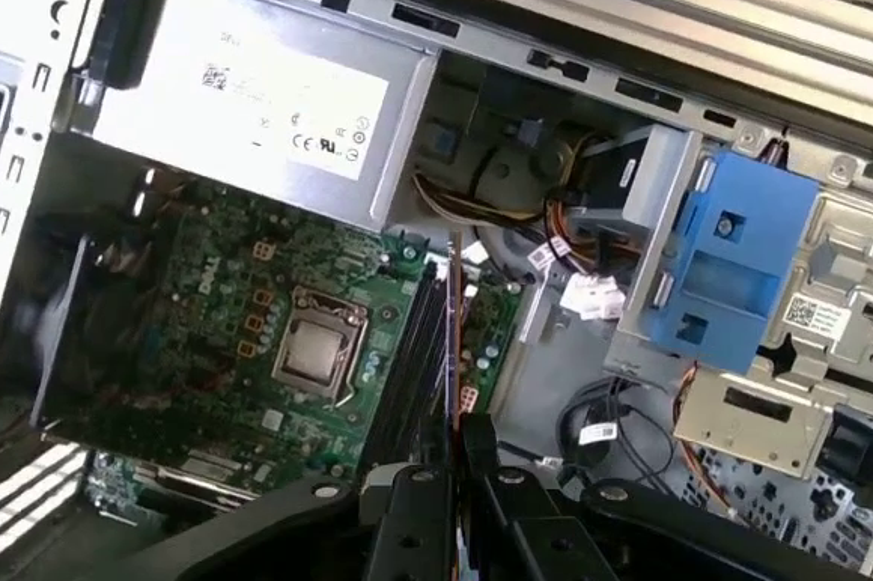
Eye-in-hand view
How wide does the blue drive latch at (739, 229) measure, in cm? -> I'd put it at 4.6 cm.
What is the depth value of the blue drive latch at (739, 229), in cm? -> Somewhere near 23.4 cm.
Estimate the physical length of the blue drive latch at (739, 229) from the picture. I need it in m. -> Maybe 0.080 m.
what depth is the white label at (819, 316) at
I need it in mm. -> Depth: 242 mm.
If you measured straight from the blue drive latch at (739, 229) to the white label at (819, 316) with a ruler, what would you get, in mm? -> That's roughly 52 mm.
